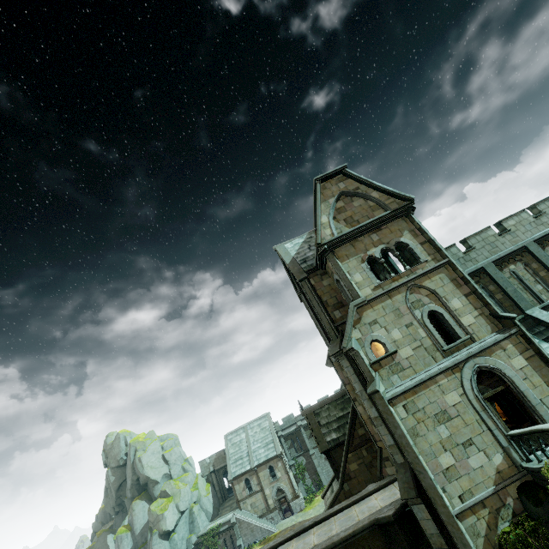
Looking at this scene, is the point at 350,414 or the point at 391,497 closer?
the point at 391,497

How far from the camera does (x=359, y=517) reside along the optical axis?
46.7ft

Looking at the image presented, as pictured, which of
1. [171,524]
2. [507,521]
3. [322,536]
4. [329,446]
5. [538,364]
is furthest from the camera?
[171,524]

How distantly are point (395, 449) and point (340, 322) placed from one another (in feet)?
22.7

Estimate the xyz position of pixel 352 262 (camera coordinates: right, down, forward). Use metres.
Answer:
(4.64, -0.68, 16.22)

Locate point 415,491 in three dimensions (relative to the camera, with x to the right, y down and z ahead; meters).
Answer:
(6.43, 9.88, 12.52)

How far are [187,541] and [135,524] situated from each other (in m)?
8.40

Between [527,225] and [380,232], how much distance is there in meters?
10.5

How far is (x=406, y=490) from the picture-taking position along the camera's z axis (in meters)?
12.9

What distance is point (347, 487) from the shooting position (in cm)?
1984

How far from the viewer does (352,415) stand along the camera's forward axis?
2153 centimetres

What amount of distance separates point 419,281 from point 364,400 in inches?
283

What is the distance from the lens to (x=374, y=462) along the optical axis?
66.5 ft

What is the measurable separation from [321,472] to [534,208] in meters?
44.9

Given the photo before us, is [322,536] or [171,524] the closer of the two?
[322,536]

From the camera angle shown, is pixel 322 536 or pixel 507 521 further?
pixel 322 536

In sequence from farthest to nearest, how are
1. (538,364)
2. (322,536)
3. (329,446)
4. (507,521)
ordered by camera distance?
(329,446) → (322,536) → (538,364) → (507,521)

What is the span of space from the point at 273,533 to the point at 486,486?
36812 mm

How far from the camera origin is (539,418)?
11805 mm

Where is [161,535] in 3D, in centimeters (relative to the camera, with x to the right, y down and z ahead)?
(-1515, 3509, 3688)

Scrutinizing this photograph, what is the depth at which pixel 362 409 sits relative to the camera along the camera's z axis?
59.1 feet

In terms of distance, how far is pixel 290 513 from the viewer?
129ft

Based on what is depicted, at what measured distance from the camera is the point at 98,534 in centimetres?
5281
